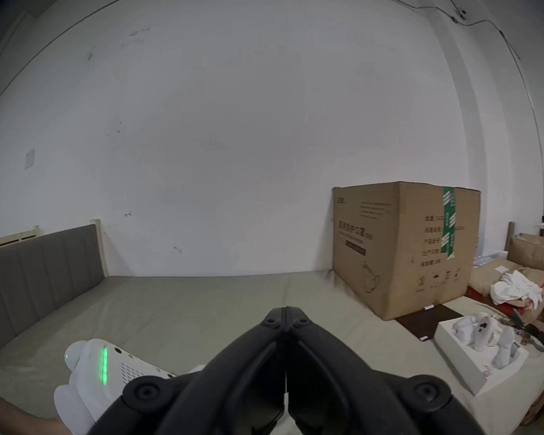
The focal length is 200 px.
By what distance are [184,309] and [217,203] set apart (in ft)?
1.91

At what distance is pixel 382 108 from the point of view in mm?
1105

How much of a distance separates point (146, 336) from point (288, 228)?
88.2 centimetres

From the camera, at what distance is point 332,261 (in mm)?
1169

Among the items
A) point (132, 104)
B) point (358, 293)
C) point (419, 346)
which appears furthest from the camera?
point (132, 104)

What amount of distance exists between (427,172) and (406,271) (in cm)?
105.8

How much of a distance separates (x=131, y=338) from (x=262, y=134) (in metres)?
1.13

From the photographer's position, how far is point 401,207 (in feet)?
1.81

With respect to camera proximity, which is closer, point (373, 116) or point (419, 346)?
point (419, 346)

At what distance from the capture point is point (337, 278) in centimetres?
101.7

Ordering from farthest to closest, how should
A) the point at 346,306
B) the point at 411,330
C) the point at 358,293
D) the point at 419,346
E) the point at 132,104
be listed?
1. the point at 132,104
2. the point at 358,293
3. the point at 346,306
4. the point at 411,330
5. the point at 419,346

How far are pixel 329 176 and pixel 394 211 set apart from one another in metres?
0.60

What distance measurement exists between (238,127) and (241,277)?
84.3 centimetres

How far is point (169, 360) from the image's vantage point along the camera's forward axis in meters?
0.43

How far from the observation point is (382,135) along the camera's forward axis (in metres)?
1.12

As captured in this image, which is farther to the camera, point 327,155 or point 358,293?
point 327,155

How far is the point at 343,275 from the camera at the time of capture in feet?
3.28

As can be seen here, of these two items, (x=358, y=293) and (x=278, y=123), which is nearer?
(x=358, y=293)

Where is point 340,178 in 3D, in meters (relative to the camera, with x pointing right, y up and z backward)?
(0.401, 0.232, -1.136)

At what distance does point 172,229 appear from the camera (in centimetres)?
108.6

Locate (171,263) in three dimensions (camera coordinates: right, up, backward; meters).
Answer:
(-0.611, -0.269, -1.103)

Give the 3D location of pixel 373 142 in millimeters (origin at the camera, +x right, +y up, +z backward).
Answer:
(639, 486, -1125)

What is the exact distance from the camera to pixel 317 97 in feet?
3.52
